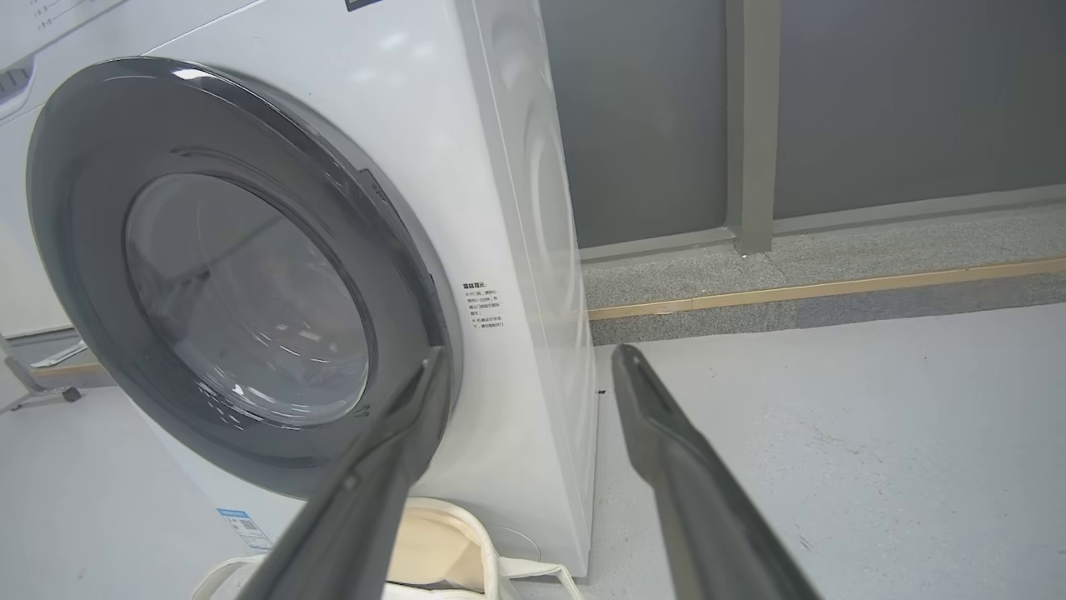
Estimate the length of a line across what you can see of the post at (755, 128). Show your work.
Actual size: about 13.1 cm
Opposite edges: (726, 128), (777, 128)
Size in pixels = 777 - 726 = 51 px
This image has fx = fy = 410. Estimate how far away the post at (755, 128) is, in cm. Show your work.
Distance = focal length * actual size / size in pixels = 410 * 13.1 / 51 = 105.3 cm
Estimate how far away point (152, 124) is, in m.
0.32
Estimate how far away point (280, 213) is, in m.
0.38
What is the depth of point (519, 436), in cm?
47.7
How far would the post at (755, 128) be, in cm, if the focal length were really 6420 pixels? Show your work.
Distance = focal length * actual size / size in pixels = 6420 * 13.1 / 51 = 1649.1 cm
